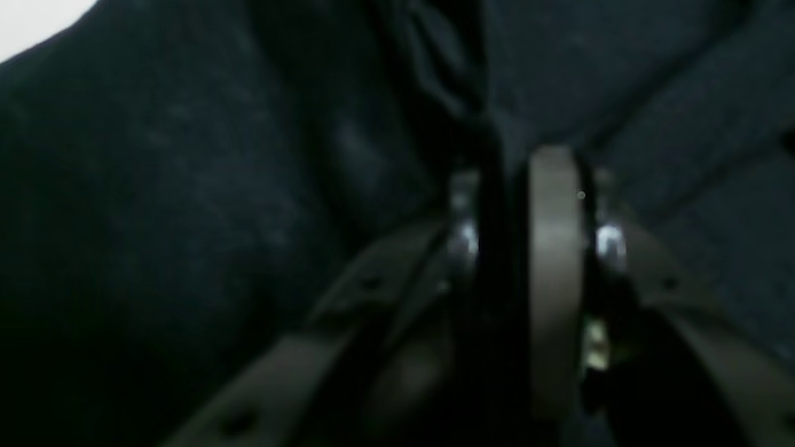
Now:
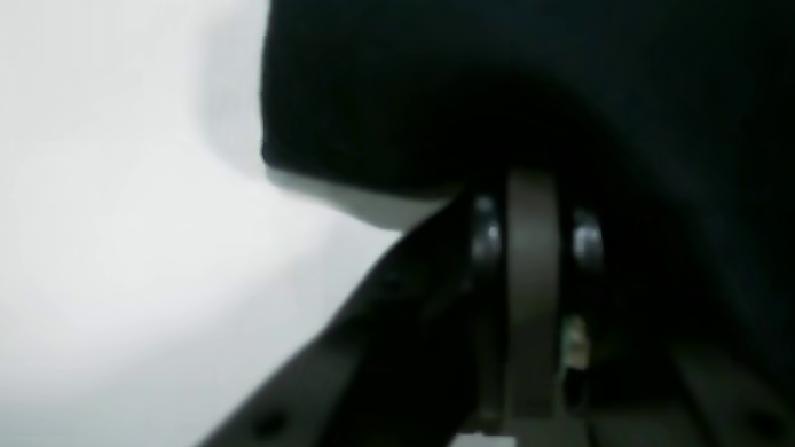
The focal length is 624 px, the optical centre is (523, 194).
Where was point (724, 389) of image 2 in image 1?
on the gripper
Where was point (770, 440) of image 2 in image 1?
on the gripper
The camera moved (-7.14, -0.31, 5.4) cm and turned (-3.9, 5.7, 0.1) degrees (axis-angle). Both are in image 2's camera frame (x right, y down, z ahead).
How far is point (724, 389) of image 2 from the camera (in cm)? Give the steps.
Match in image 1: it moves with the camera, so can't triangulate
Depth ≈ 6.9 cm
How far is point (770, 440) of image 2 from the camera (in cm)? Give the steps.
Match in image 1: it moves with the camera, so can't triangulate
Depth ≈ 6.2 cm
